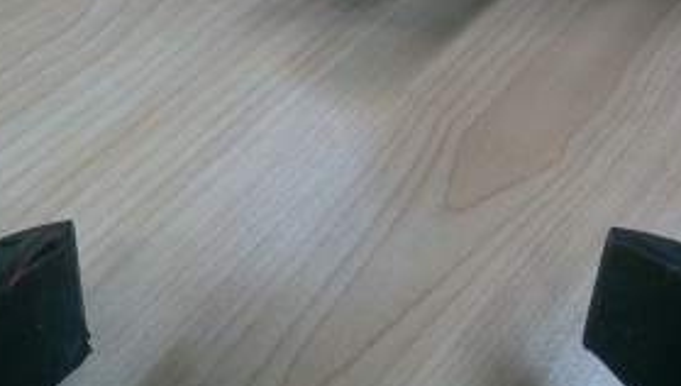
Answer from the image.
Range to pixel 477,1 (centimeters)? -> 17 cm
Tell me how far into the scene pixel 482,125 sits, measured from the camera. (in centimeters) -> 14 cm
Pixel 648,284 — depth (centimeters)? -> 8 cm
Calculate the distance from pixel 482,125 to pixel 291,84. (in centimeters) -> 5 cm
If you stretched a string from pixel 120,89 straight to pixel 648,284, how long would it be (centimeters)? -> 13 cm
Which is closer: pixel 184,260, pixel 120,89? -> pixel 184,260
